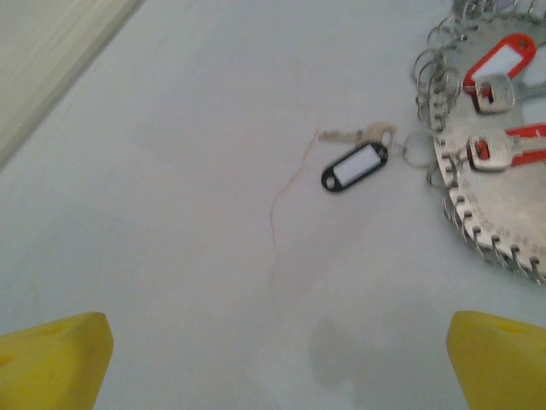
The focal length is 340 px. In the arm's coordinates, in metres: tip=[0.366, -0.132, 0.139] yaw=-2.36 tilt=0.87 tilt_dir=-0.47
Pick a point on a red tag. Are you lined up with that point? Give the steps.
Red tag: at (513, 55)
Spot straight below the gripper: (350, 329)
Offset right in the picture ≈ 0.117 m
Offset up in the picture ≈ 0.161 m
Picture right, in the arm's axes = (cos(yaw), sin(yaw)) = (cos(-2.36), sin(-2.36)) = (-0.710, -0.704)
Picture up, in the arm's axes = (-sin(yaw), cos(yaw)) = (0.704, -0.710)
Move = offset right × picture right + offset up × picture up = 0.117 × (-0.710, -0.704) + 0.161 × (0.704, -0.710) = (0.030, -0.197) m
New position = tip + move = (0.366, -0.132) + (0.030, -0.197) = (0.396, -0.329) m
Length of the move = √(0.030² + (-0.197)²) = 0.199 m
Lined up (within 0.02 m)? 0.199 ≥ 0.02, so no
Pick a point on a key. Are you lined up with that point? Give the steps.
Key: at (499, 93)
Spot straight below the gripper: (350, 329)
Offset right in the picture ≈ 0.106 m
Offset up in the picture ≈ 0.136 m
Picture right, in the arm's axes = (cos(yaw), sin(yaw)) = (cos(-2.36), sin(-2.36)) = (-0.710, -0.704)
Picture up, in the arm's axes = (-sin(yaw), cos(yaw)) = (0.704, -0.710)
Move = offset right × picture right + offset up × picture up = 0.106 × (-0.710, -0.704) + 0.136 × (0.704, -0.710) = (0.020, -0.171) m
New position = tip + move = (0.366, -0.132) + (0.020, -0.171) = (0.386, -0.303) m
Length of the move = √(0.020² + (-0.171)²) = 0.172 m
Lined up (within 0.02 m)? 0.172 ≥ 0.02, so no
